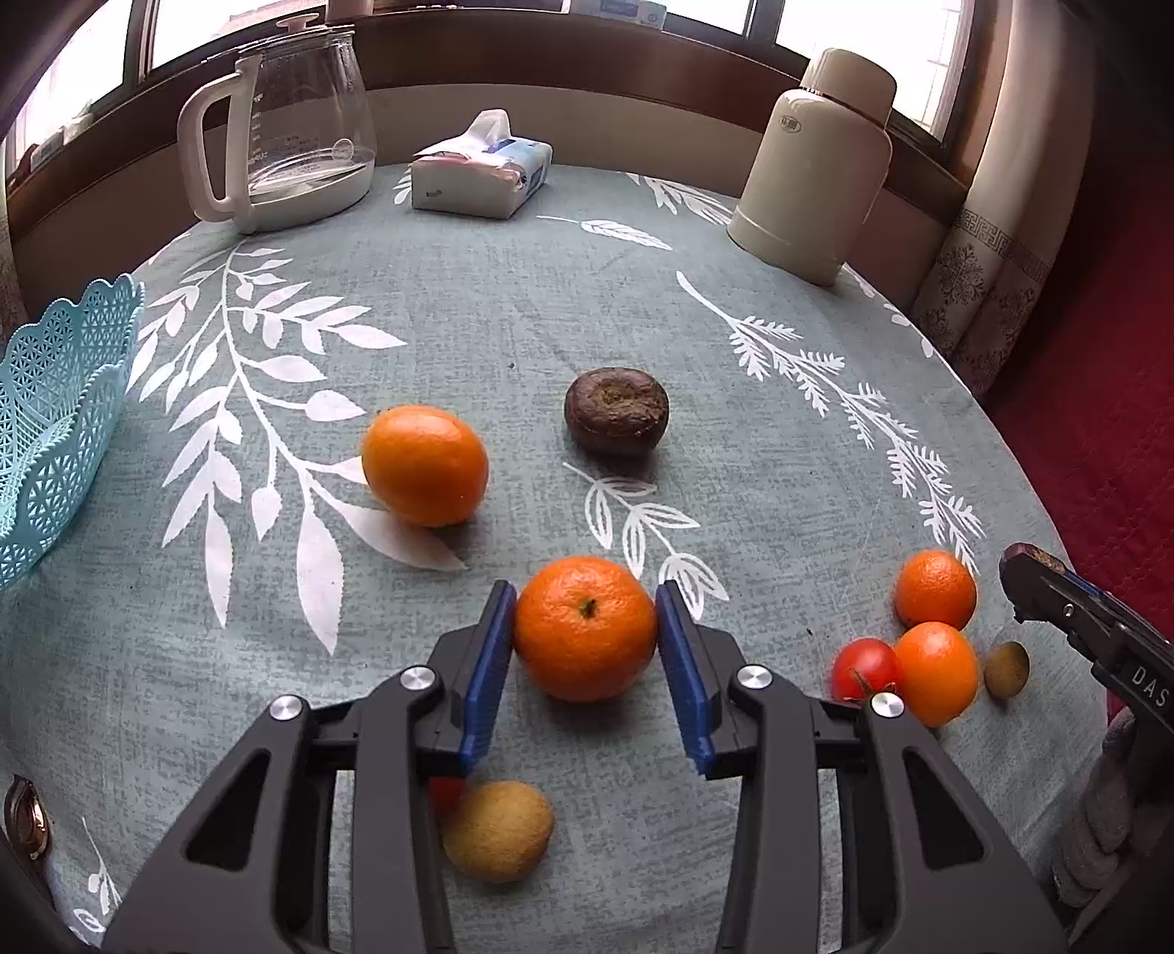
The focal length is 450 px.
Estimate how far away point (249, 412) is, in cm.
16.1
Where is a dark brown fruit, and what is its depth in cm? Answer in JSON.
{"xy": [613, 409], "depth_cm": 16.8}
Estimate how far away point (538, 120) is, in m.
0.444
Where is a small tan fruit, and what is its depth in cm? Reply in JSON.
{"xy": [499, 829], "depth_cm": 7.6}
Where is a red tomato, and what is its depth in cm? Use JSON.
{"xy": [866, 667], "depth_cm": 12.1}
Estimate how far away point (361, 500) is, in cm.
14.8
